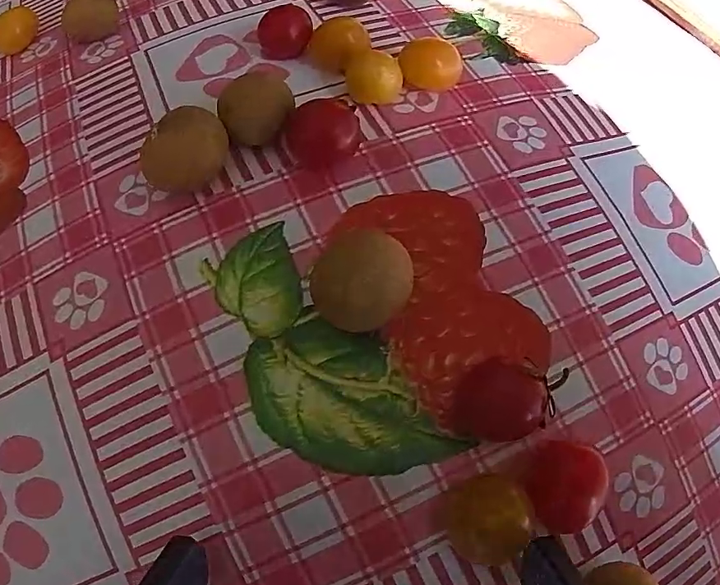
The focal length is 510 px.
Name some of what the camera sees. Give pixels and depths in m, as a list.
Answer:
- strawberry-print tablecloth (29,306): 0.135 m
- red tomato (502,400): 0.116 m
- brown-green round fruit (360,279): 0.122 m
- yellow tomato (489,518): 0.105 m

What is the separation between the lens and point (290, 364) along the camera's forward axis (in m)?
0.132

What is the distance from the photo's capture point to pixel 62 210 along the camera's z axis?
14.8 centimetres

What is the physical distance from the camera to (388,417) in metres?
0.127

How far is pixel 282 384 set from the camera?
0.129 metres

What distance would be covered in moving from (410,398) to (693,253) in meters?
0.122

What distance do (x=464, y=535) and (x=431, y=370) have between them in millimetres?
45

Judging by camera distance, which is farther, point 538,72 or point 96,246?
point 538,72

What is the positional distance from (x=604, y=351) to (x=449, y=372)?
50 mm

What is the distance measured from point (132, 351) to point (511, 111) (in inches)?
5.94

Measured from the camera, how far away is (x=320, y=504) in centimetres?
11.7

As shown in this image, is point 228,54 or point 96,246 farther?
point 228,54

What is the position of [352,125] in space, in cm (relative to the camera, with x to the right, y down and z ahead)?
(-0.2, -5.0, 14.6)

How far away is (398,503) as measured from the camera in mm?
119

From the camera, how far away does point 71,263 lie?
0.141 m

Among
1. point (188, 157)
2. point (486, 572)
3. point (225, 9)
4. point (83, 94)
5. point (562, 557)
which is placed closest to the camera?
point (562, 557)

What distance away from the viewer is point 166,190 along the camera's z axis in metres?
0.142

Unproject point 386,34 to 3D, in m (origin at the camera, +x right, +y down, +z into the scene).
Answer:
(0.010, -0.107, 0.190)
